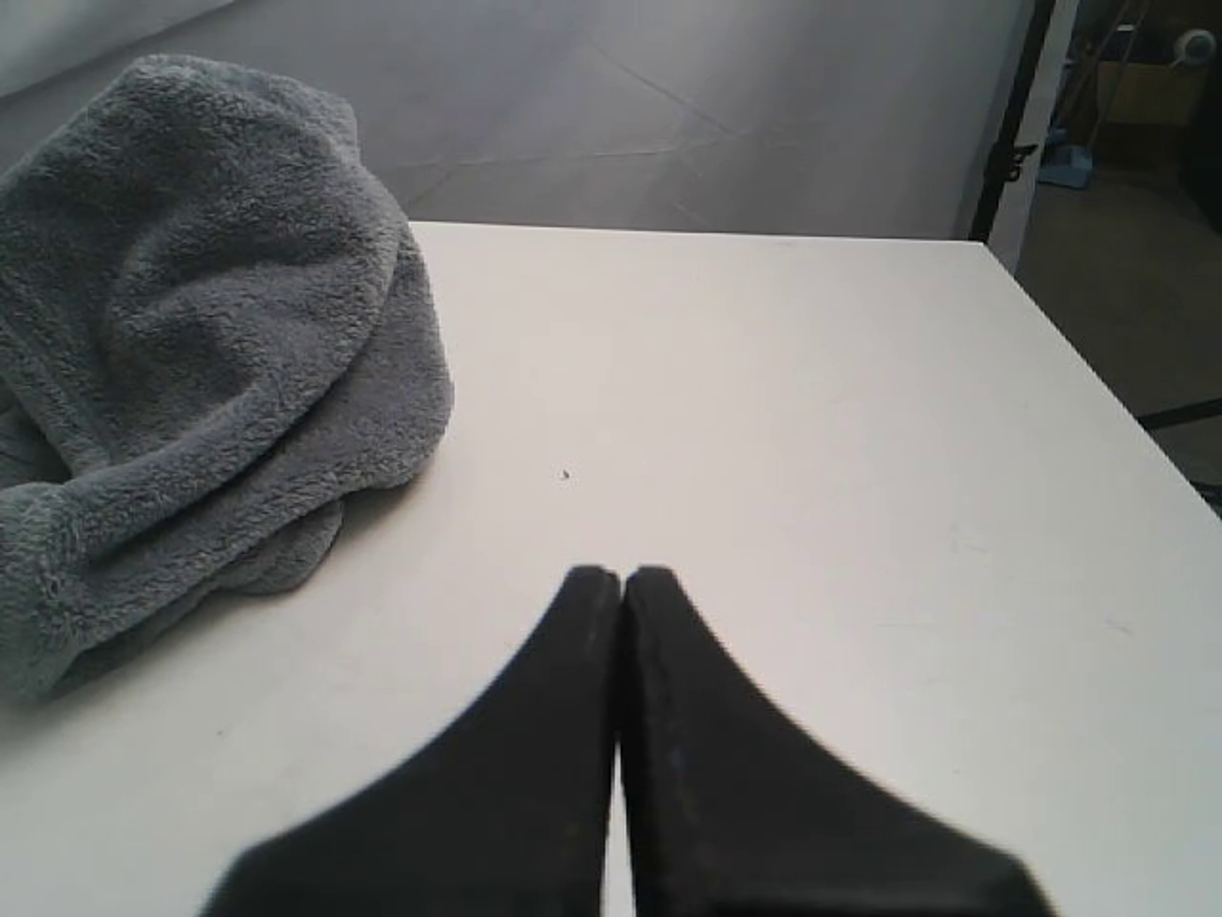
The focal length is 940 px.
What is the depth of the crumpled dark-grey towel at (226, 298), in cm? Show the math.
Real size ≈ 19.4 cm
Edges: (226, 63), (226, 591)
Size in pixels = 591 - 63 = 528 px
Distance = focal length · real size / size in pixels = 940 · 19.4 / 528 = 34.5 cm
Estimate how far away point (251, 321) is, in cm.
34.2
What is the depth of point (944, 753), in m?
0.300
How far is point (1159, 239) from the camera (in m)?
2.679
